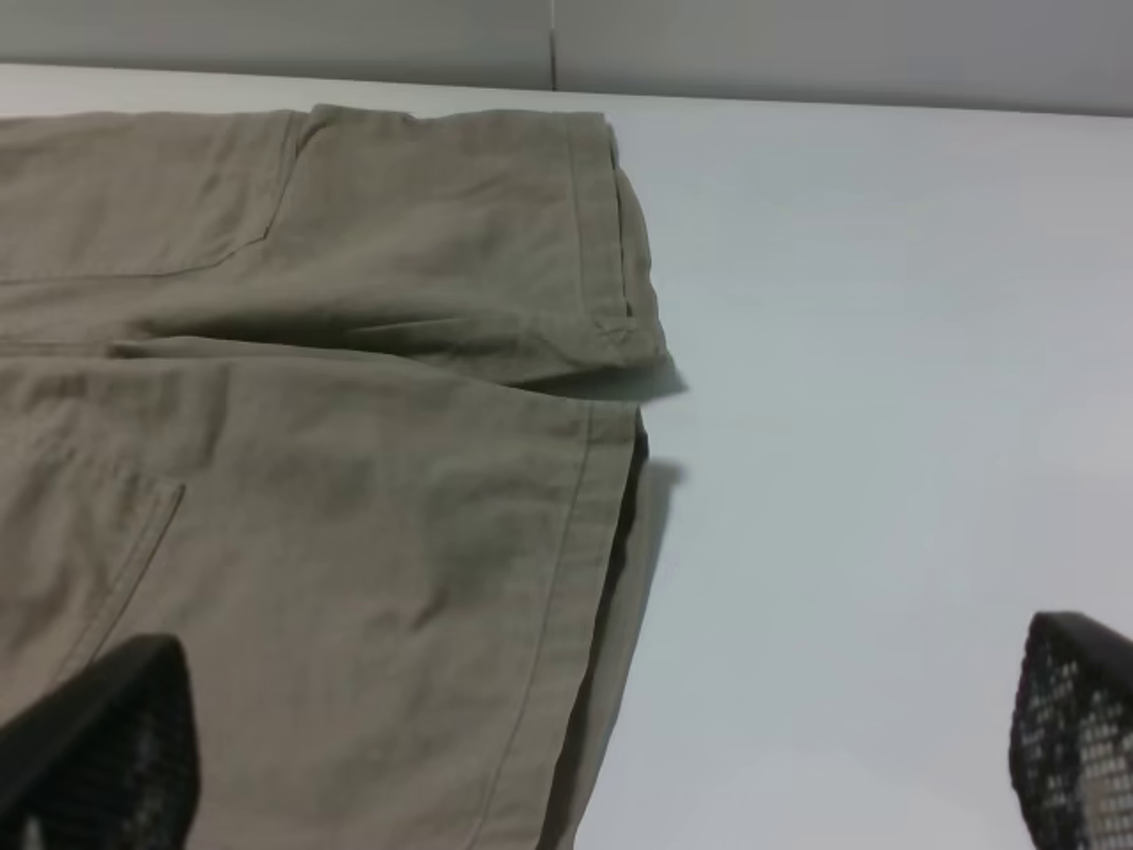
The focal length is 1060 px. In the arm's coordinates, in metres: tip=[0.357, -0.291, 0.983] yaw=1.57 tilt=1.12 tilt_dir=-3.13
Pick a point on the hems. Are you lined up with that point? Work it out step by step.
Hems: at (602, 445)
Going straight down, the gripper lands: below the picture
Offset right in the picture ≈ 0.005 m
Offset up in the picture ≈ 0.240 m
Picture right, in the arm's axes = (cos(yaw), sin(yaw)) = (cos(1.57), sin(1.57)) = (0.001, 1.000)
Picture up, in the arm's axes = (-sin(yaw), cos(yaw)) = (-1.000, 0.001)
Move = offset right · picture right + offset up · picture up = 0.005 · (0.001, 1.000) + 0.240 · (-1.000, 0.001) = (-0.240, 0.005) m
New position = tip + move = (0.357, -0.291) + (-0.240, 0.005) = (0.117, -0.286) m
Length of the move = √((-0.240)² + 0.005²) = 0.240 m
Lined up (within 0.02 m)? 0.240 ≥ 0.02, so no
